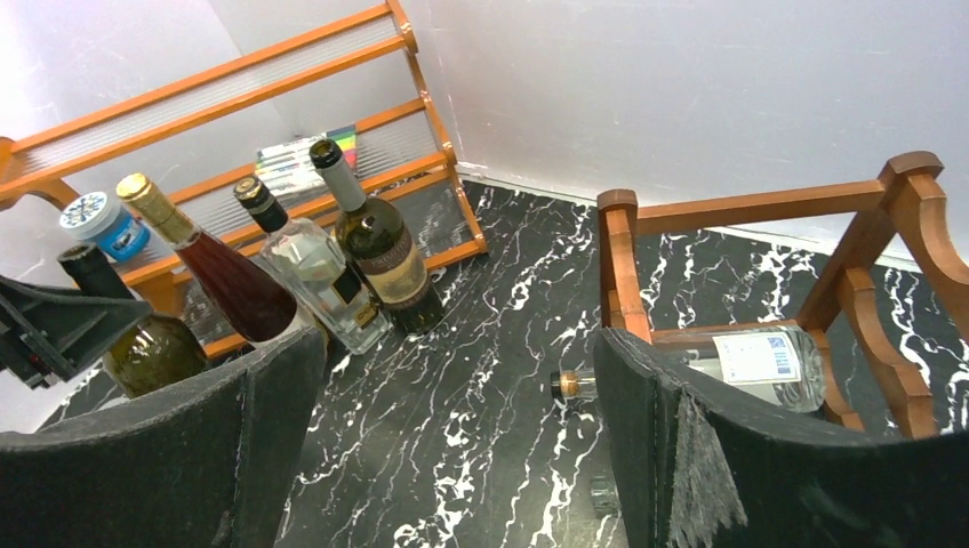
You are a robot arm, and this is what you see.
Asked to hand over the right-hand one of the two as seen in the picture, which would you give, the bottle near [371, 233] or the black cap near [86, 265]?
the bottle
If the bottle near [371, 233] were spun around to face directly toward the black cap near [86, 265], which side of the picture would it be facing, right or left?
left
